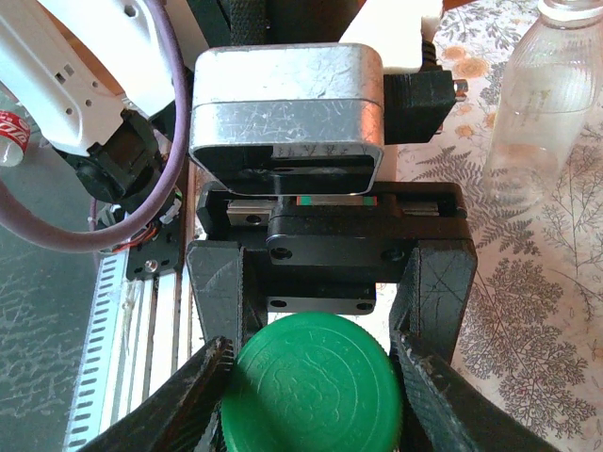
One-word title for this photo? Gripper
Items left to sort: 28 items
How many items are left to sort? There are 28 items left to sort.
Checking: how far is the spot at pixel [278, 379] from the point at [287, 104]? 2.3 inches
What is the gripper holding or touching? A round green object.
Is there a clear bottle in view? Yes, at the upper right.
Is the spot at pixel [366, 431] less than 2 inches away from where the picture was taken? no
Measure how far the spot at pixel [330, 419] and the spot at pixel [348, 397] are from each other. 0.2 inches
